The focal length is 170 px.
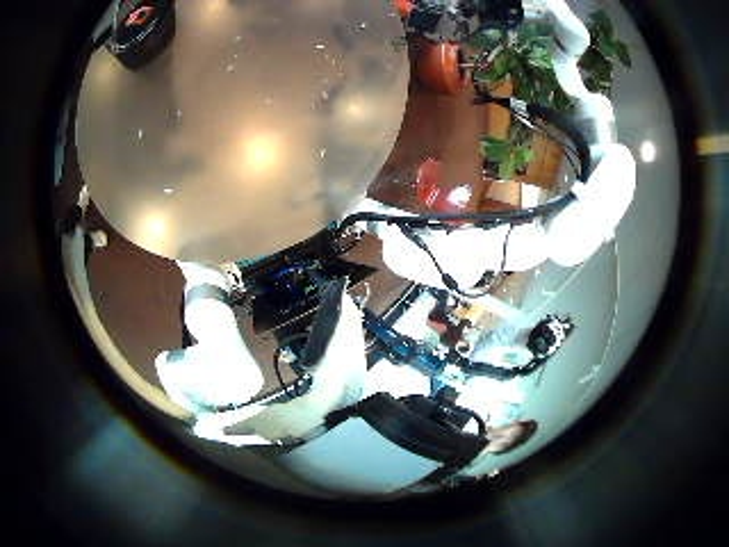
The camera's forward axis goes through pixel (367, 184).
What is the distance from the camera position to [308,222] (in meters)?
0.391

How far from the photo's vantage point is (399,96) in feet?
1.670

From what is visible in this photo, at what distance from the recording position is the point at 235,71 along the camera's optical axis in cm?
21.1

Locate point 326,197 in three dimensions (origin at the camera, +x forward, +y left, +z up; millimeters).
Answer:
(413, 98, -30)

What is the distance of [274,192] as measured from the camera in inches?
12.57

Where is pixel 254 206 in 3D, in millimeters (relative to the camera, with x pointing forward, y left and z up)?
(294, 219, -41)

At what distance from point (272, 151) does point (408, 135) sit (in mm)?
1799

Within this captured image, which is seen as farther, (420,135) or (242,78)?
(420,135)

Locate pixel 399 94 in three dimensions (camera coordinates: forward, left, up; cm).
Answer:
(50.8, -10.4, 28.9)

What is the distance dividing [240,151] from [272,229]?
0.171 m

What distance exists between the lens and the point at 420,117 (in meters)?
1.984

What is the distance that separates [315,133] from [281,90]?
11.3cm

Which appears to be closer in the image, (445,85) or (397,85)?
(397,85)

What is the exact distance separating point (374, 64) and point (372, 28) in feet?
0.371

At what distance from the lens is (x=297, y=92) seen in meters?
0.301

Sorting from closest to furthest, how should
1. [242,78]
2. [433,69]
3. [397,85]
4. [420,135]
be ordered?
[242,78], [397,85], [433,69], [420,135]

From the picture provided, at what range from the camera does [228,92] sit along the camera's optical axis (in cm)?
21.5

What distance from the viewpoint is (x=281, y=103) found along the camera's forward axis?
286 millimetres

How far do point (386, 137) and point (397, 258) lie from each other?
0.343 m

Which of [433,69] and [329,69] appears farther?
[433,69]

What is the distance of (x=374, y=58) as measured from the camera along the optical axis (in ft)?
1.324

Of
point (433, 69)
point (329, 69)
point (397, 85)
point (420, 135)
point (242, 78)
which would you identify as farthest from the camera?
point (420, 135)

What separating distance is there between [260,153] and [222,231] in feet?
0.546
